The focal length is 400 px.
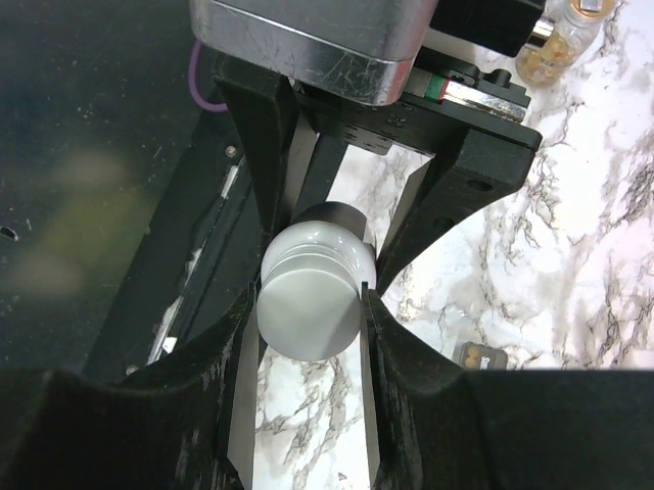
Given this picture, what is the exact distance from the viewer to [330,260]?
0.147 metres

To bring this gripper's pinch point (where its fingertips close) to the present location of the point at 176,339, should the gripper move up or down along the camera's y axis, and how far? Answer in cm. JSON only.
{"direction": "down", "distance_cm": 7.0}

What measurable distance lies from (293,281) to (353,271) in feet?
0.091

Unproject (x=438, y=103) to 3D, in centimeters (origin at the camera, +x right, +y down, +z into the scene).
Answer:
(3.1, -4.1, 11.3)

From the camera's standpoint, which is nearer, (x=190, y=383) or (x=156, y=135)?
(x=190, y=383)

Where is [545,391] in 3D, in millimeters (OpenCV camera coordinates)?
(18, 12, 33)

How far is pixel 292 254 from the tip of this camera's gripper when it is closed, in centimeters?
1.9

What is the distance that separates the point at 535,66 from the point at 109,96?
456 mm

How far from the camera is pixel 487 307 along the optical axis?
389 millimetres

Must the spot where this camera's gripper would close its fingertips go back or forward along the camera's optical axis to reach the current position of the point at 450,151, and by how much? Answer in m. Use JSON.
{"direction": "back", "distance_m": 0.023}

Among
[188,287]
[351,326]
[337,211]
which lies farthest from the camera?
[188,287]

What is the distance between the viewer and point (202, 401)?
68 mm

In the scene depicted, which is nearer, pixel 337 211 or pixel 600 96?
pixel 337 211

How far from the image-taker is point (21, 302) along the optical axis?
397mm

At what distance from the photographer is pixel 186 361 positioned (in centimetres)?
8.4

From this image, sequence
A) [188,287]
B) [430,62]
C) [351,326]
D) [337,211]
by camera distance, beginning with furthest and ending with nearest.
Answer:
[188,287] > [337,211] > [351,326] > [430,62]

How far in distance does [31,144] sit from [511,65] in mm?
530

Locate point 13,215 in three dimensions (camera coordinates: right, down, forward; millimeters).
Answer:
(-330, -33, 414)

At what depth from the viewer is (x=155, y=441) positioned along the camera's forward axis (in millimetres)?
54

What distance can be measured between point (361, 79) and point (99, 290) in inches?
16.20

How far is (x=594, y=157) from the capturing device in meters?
0.416

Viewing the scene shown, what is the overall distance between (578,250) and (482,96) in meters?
0.352

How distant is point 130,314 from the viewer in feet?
1.287

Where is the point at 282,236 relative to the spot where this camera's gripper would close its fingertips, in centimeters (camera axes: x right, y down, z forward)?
(-1.3, -2.4, 1.3)

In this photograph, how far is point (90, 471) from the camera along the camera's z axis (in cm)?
4.2

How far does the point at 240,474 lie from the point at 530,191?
40.6 cm

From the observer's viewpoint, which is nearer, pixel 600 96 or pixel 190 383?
pixel 190 383
